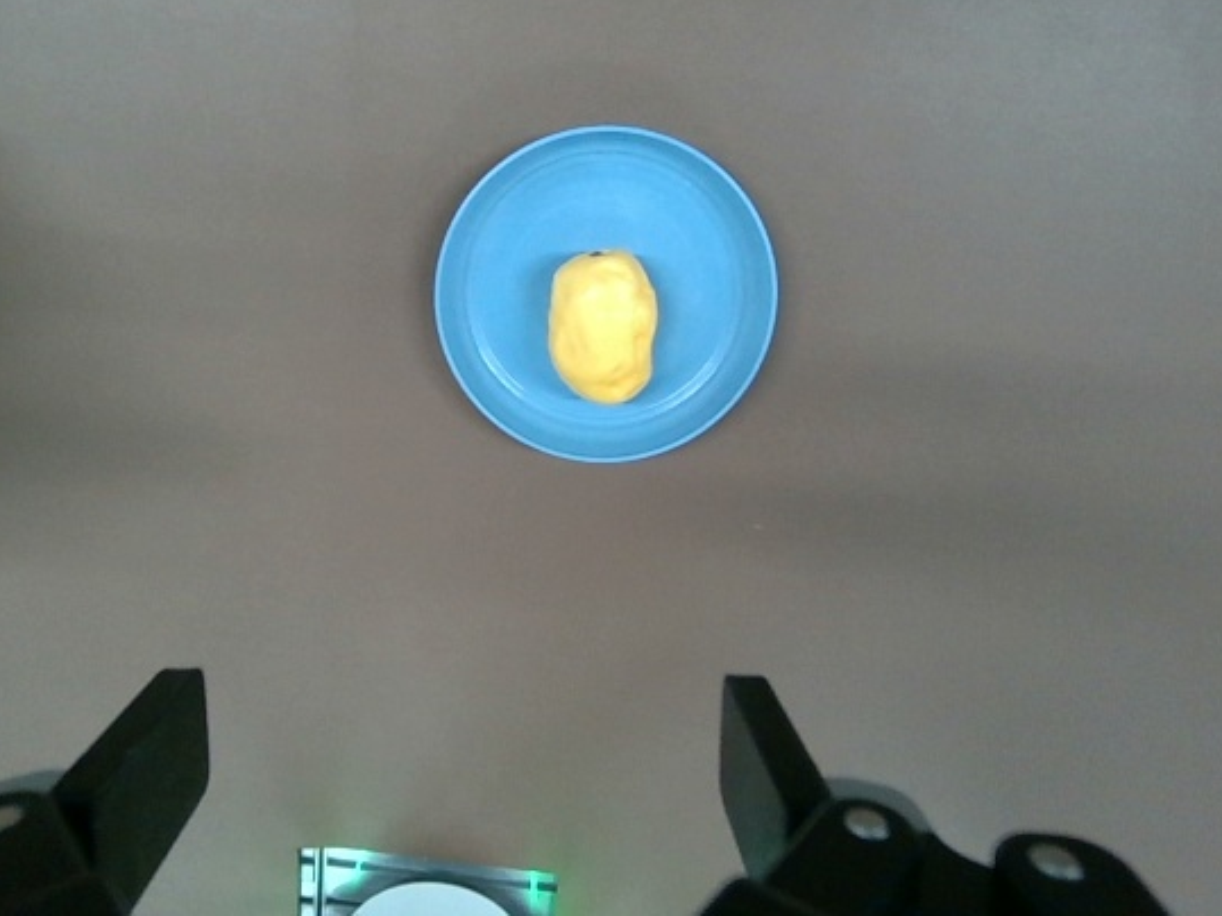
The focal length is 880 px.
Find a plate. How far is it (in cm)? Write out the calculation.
Location: (592, 189)
Edge pixels: (436, 293), (776, 293)
Apparent size = 776 - 436 = 340 px
Actual size ~ 20.0 cm
Distance from the camera = focal length * actual size / apparent size = 880 * 20.0 / 340 = 51.8 cm
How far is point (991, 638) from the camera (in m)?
0.58
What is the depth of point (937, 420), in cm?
54.3
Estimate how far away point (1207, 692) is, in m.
0.58
